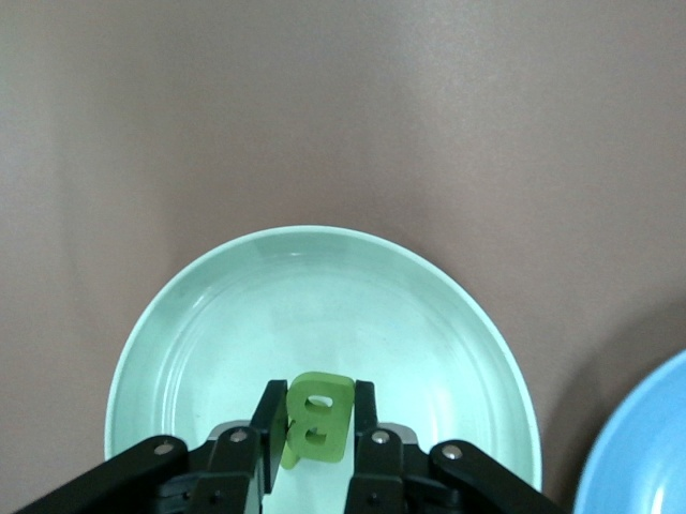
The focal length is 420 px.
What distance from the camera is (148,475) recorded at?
10.0 cm

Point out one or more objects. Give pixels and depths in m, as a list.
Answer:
- pale green round plate (193,333): 0.211 m

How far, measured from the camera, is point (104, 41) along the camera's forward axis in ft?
0.811

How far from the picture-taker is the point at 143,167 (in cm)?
23.6

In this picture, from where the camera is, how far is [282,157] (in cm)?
22.2

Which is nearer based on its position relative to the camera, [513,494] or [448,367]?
[513,494]

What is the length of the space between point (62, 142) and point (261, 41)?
134 mm

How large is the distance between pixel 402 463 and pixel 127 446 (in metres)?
0.163

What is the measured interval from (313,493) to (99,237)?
0.601ft

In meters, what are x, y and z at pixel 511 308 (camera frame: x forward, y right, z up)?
(0.196, 0.078, -0.022)

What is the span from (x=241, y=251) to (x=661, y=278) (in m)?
0.192

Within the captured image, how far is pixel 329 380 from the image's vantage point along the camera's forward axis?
0.488ft

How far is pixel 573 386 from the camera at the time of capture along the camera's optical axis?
189mm

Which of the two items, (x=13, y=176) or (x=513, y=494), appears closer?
(x=513, y=494)

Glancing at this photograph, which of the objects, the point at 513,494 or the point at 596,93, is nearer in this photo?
the point at 513,494

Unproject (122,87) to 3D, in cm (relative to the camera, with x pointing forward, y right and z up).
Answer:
(24.3, -13.2, 10.3)

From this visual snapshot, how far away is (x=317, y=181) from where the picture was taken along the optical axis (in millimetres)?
217

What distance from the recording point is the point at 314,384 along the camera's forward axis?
0.484ft
